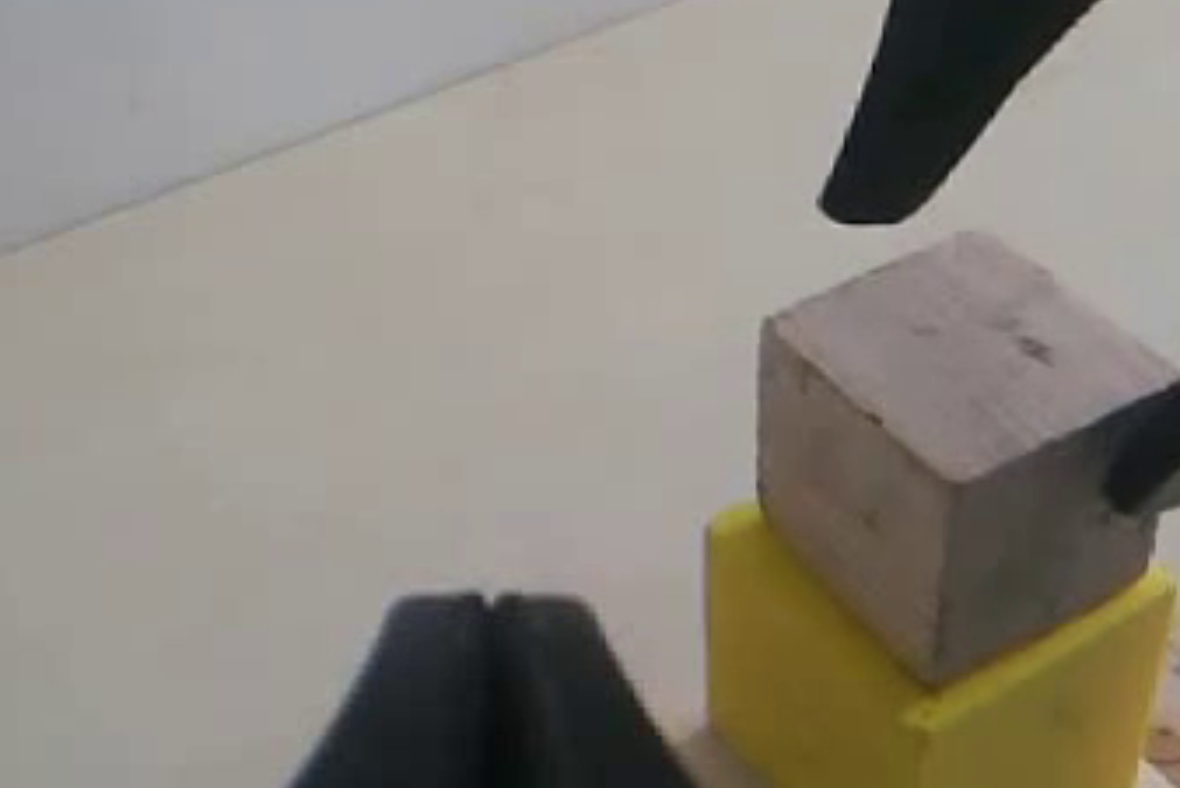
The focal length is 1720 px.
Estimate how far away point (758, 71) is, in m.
0.730
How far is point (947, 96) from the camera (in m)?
0.287
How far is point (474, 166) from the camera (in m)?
0.694
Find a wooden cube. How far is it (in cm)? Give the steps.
Location: (950, 404)
Opposite edges: (788, 538), (1144, 351)
Span in pixels = √((1144 − 788)² + (538 − 351)²) = 402 px
True span ≈ 7.1 cm
Depth = focal length × true span ÷ span in pixels = 1720 × 7.1 ÷ 402 = 30.4 cm
